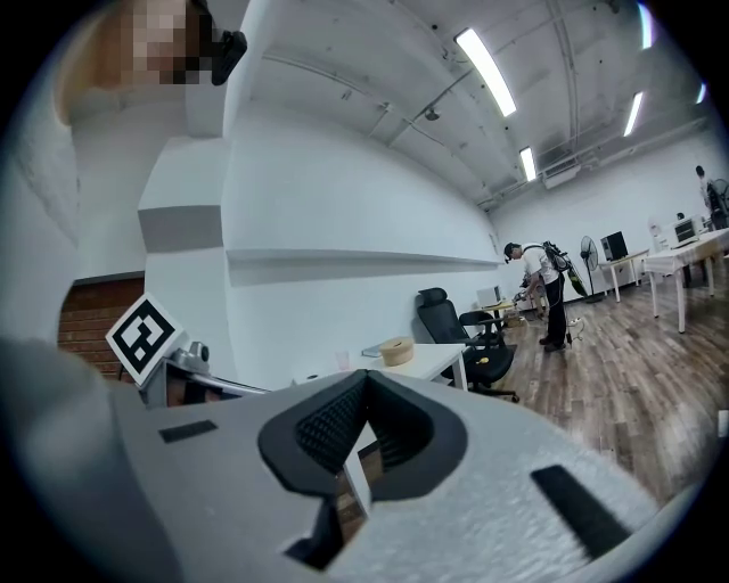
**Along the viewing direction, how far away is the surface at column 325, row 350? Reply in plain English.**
Estimated at 104.9 cm.

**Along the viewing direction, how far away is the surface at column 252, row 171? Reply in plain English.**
Estimated at 86.7 cm.

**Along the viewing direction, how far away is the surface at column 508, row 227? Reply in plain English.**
Estimated at 387.6 cm.

